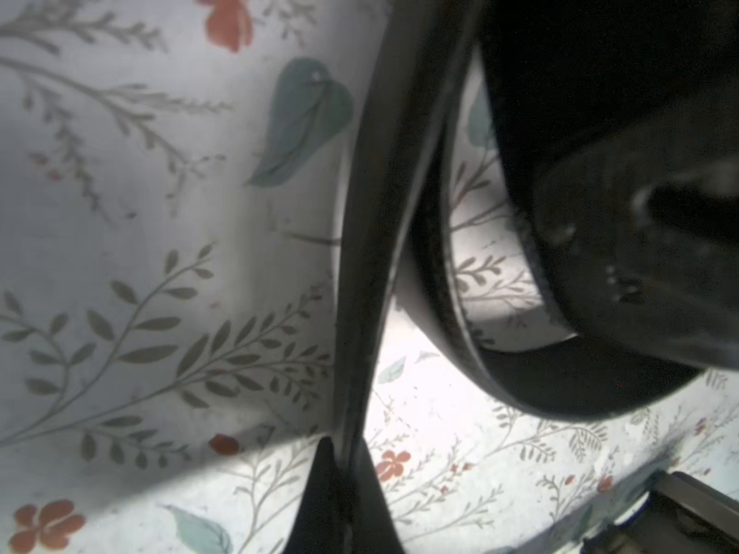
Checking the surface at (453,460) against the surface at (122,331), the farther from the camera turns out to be the surface at (453,460).
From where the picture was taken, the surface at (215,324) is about 0.081 meters away.
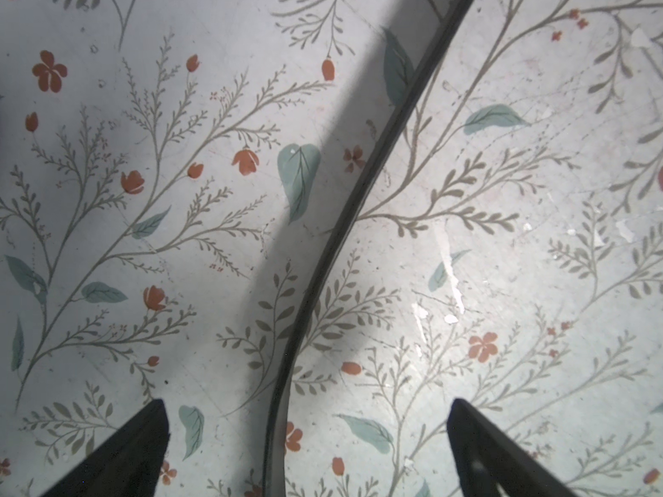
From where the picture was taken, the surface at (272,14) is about 0.125 meters away.
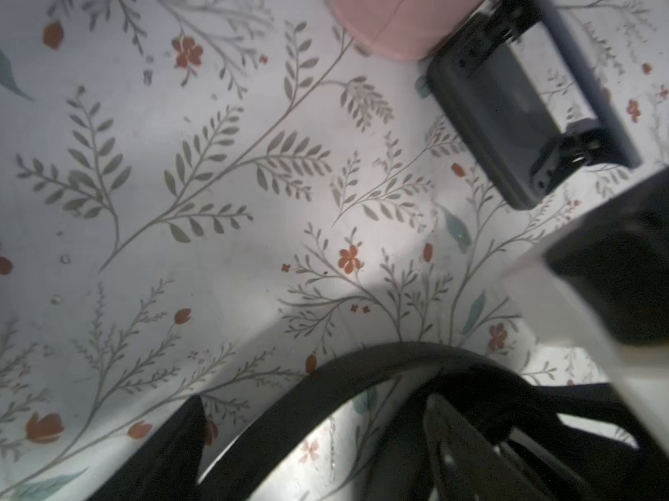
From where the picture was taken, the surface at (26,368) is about 0.094 meters away.
